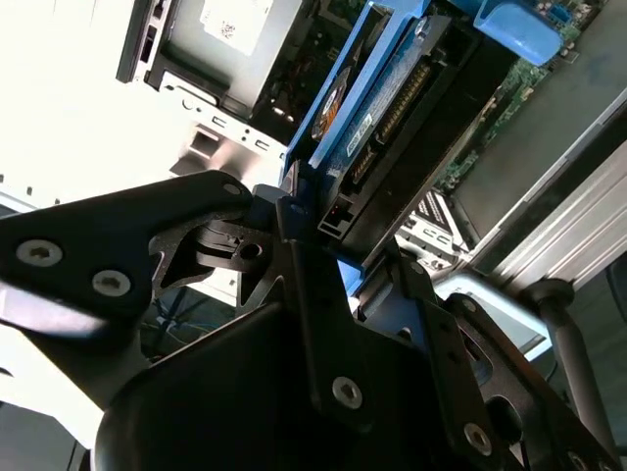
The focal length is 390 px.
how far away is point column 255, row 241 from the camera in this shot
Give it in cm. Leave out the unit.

11.2

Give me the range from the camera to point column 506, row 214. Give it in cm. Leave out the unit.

33.3

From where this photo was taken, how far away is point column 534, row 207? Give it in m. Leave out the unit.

0.324

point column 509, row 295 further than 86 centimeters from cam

nope

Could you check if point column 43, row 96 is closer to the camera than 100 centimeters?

yep

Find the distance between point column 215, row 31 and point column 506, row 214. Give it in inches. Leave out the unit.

10.9

